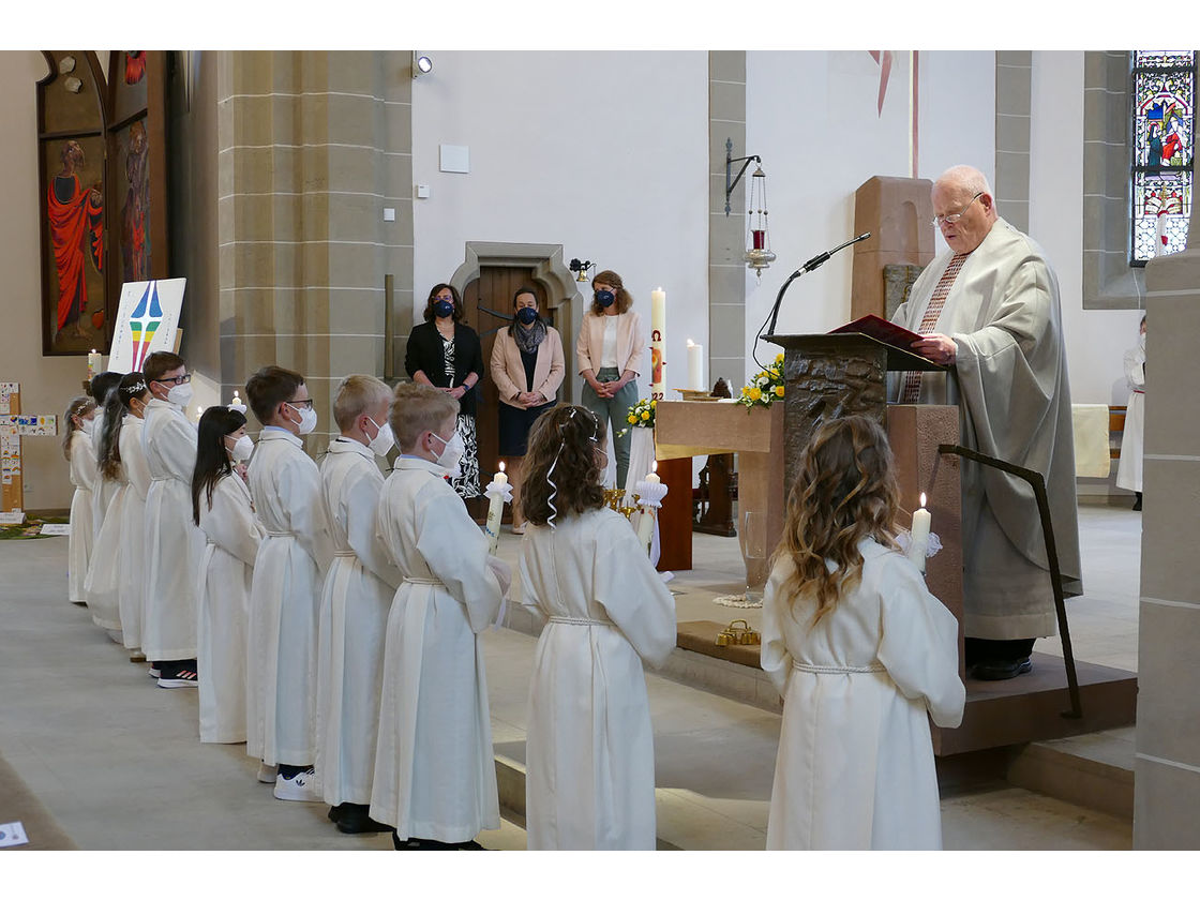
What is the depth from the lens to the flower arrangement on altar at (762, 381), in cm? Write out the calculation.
Edges: (783, 354), (741, 404)
Actual span across the view: about 30.5 cm
Span in pixels = sqrt((783 - 741)^2 + (404 - 354)^2) = 65 px
Focal length: about 1360 px
Depth = focal length * actual span / span in pixels = 1360 * 30.5 / 65 = 638.2 cm
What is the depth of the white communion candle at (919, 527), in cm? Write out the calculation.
Edges: (926, 493), (918, 569)
Actual span across the view: about 16.0 cm
Span in pixels = sqrt((926 - 918)^2 + (569 - 493)^2) = 76 px
Depth = focal length * actual span / span in pixels = 1360 * 16.0 / 76 = 286.3 cm
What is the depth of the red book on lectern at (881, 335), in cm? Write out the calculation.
Edges: (829, 331), (914, 351)
Actual span across the view: about 25.9 cm
Span in pixels = sqrt((914 - 829)^2 + (351 - 331)^2) = 87 px
Depth = focal length * actual span / span in pixels = 1360 * 25.9 / 87 = 404.9 cm
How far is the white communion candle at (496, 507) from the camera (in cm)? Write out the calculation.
Edges: (499, 464), (494, 554)
Actual span across the view: about 23.7 cm
Span in pixels = sqrt((499 - 494)^2 + (554 - 464)^2) = 90 px
Depth = focal length * actual span / span in pixels = 1360 * 23.7 / 90 = 358.1 cm
